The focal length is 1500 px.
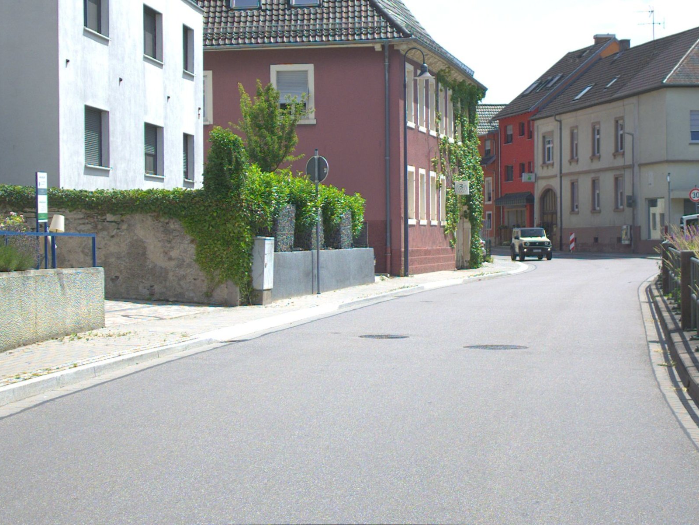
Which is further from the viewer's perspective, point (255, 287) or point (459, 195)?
point (459, 195)

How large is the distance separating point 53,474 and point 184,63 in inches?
1188

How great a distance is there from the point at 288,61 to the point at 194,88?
7804mm

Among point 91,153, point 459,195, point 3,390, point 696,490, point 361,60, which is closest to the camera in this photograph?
point 696,490

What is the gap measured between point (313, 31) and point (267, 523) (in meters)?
39.9

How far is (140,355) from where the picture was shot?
16391 mm

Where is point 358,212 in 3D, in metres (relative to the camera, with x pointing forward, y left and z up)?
(38.00, -0.21, 1.26)

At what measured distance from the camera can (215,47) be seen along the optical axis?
4208 centimetres

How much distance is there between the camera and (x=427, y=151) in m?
49.1

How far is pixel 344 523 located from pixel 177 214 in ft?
66.7

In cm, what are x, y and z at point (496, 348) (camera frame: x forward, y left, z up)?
(1871, -184, -106)

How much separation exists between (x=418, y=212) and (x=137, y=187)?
1437 cm

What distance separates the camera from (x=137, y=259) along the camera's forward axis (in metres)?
27.6

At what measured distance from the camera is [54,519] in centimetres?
767

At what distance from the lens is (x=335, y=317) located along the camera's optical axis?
24365mm

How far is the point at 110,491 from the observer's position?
27.7ft

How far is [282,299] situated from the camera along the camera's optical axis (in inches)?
1133

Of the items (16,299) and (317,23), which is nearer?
(16,299)

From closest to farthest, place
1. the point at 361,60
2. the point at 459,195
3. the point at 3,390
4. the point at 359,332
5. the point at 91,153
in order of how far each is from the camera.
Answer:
the point at 3,390 → the point at 359,332 → the point at 91,153 → the point at 361,60 → the point at 459,195

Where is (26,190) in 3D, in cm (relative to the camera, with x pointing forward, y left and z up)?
(2737, 591, 132)

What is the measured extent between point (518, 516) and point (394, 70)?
39.4 metres

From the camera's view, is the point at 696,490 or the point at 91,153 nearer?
the point at 696,490

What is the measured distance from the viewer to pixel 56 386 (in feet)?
44.9
